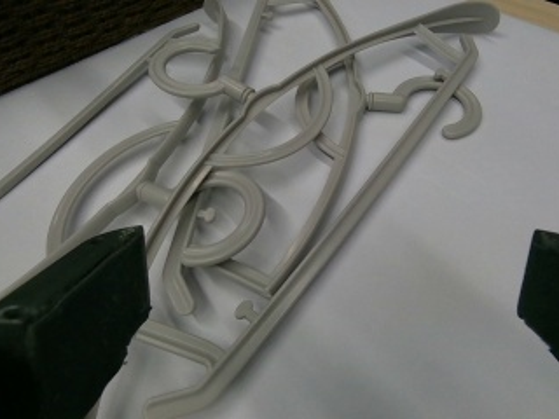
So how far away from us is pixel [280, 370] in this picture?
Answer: approximately 7.2 in
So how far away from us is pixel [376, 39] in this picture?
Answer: approximately 12.5 in
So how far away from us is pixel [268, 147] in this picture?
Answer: approximately 10.5 in
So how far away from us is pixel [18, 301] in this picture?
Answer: approximately 2.4 in
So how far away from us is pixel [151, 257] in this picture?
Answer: approximately 8.6 in
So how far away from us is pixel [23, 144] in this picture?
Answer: approximately 11.4 in
